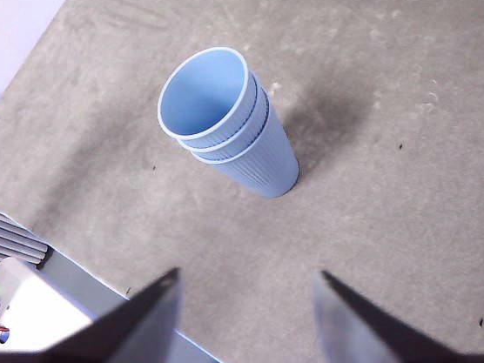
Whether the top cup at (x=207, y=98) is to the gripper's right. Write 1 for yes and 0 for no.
0
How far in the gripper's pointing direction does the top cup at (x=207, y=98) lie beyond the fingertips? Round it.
9 in from the fingertips.
